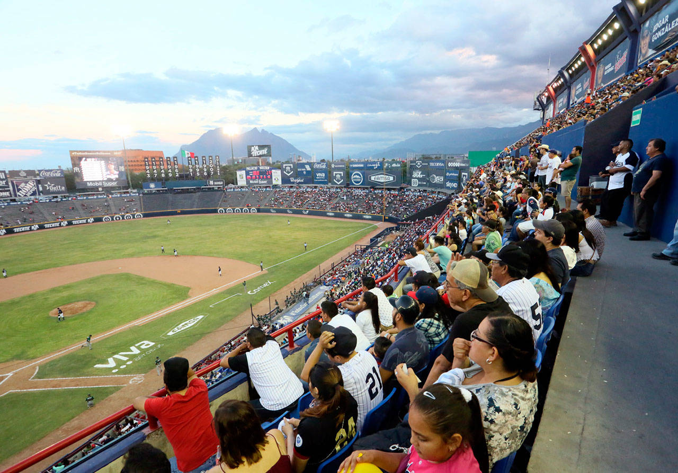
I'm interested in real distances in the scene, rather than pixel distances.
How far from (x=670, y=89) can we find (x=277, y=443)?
12.1 meters

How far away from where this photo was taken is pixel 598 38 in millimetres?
25984

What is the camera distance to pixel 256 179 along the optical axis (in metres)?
71.8

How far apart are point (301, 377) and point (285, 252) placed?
3008 centimetres

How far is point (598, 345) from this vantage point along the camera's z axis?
144 inches

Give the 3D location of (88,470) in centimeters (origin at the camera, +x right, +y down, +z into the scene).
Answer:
(-240, 224, 322)

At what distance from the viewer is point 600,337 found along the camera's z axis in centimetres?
383

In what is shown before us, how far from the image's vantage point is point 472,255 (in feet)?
18.0

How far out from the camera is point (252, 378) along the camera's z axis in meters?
3.96

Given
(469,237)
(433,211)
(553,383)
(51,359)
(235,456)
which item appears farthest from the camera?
(433,211)

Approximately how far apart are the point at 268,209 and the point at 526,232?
198ft

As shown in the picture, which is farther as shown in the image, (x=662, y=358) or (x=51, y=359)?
(x=51, y=359)

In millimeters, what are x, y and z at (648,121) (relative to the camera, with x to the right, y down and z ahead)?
(7955, -2958, 8656)

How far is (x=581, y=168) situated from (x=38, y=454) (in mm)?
15568

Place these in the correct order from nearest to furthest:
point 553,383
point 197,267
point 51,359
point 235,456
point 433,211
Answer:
point 235,456
point 553,383
point 51,359
point 197,267
point 433,211

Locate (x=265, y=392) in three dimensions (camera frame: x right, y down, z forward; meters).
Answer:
(-0.85, 1.81, 3.91)

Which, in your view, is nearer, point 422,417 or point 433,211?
point 422,417

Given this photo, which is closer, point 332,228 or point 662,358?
point 662,358

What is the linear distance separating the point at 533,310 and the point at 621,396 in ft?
3.25

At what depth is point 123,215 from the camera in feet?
199

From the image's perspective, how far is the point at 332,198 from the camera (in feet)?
208

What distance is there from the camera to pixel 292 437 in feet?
9.14

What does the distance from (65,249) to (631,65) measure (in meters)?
55.2
